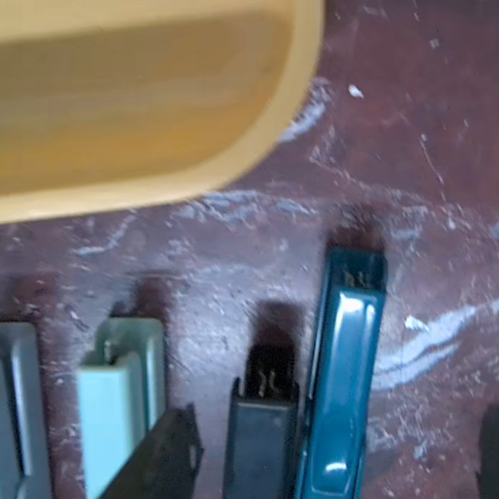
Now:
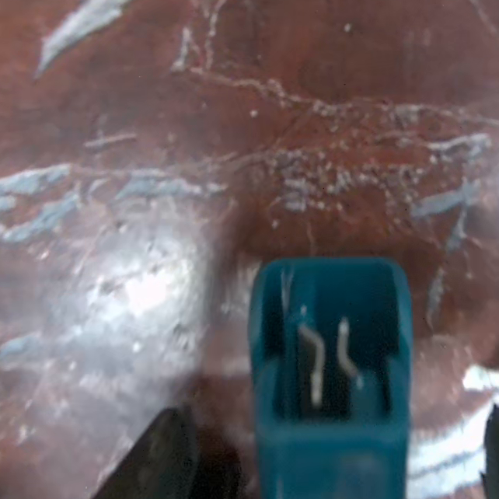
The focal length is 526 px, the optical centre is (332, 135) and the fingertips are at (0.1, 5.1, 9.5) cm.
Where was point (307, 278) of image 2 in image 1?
[346, 255]
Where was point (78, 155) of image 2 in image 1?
[262, 188]
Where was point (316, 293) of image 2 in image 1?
[349, 261]
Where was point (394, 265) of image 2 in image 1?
[384, 256]
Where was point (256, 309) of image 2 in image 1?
[329, 259]
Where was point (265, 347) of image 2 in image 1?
[332, 271]
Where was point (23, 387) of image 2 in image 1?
[203, 292]
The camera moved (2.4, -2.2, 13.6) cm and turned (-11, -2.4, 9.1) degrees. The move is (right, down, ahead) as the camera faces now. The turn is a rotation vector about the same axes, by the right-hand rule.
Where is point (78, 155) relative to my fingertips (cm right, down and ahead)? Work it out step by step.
In image 1: (262, 188)
Lens distortion: small
Without the rotation = (262, 188) rotated by (11, 2.4, -9.1) degrees = (286, 96)
Shift in x = 286 − 78 = 208 px
Pixels from centre = 286 − 332 = -46 px
Depth = (focal length × move right − pixels from centre × move ahead) ÷ shift = (526 × 2.4 − (-46) × 13.6) ÷ 208 = (1262.4 − (-625.6)) ÷ 208 = 1888 ÷ 208 = 9.1 cm
Right of the camera = (x − centre x) × depth ÷ focal length = (78 − 332) × 9.1 ÷ 526 = -4.4 cm
Down from the camera = (y − centre y) × depth ÷ focal length = (155 − 135) × 9.1 ÷ 526 = 0.3 cm
From the fingertips = (right, down, depth) − fingertips = (-4.4, 0.3, 9.1) − (0.1, 5.1, 9.5) = (-4.5, -4.8, -0.4) cm
If I closed now, would that point be between the fingertips? no
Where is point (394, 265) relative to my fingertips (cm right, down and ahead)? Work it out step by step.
In image 1: (384, 256)
Lens distortion: small, but non-square pixels can throw off triangulation
Depth by eye ≈ 9.2 cm
Right of the camera ≈ 1.1 cm
Down from the camera ≈ 2.1 cm
From the fingertips = (right, down, depth) − fingertips = (1.1, 2.1, 9.2) − (0.1, 5.1, 9.5) = (1.0, -3.0, -0.3) cm
If I closed now, would that point be between the fingertips? no
